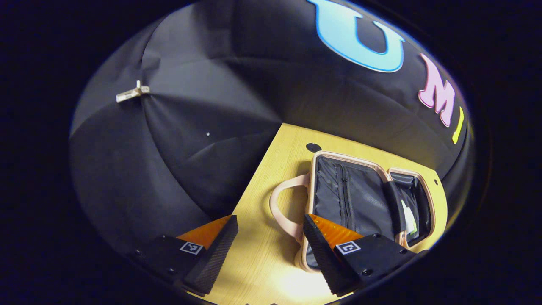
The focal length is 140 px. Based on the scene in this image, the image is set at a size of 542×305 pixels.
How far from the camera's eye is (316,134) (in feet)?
1.591

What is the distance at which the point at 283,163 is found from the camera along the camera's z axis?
371 mm

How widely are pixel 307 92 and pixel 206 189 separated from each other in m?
0.497

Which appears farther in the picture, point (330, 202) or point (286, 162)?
point (286, 162)

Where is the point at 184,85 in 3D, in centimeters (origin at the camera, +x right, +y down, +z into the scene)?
(-25.1, -23.1, 28.7)

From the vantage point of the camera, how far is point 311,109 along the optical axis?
422 mm

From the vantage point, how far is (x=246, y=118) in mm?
466

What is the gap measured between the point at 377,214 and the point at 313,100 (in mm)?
408

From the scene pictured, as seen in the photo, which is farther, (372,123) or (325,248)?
(372,123)

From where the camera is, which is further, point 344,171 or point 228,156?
point 228,156

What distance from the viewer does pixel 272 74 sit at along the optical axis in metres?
0.343

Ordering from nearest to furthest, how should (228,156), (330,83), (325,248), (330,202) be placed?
(325,248)
(330,202)
(330,83)
(228,156)

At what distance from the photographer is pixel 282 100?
1.385 feet

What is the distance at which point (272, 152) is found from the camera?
40.3 centimetres

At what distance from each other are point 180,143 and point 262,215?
34.1 centimetres

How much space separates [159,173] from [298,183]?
39.5 cm

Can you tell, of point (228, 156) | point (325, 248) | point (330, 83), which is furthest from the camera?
point (228, 156)

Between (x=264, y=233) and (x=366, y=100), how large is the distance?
49.5 cm

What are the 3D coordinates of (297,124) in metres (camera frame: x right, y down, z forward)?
(0.107, -0.134, 0.505)

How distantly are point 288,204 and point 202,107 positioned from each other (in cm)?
39.4

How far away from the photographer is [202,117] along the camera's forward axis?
1.243ft

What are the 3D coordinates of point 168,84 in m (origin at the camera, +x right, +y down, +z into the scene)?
(-0.290, -0.229, 0.250)

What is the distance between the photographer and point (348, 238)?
7.6 centimetres
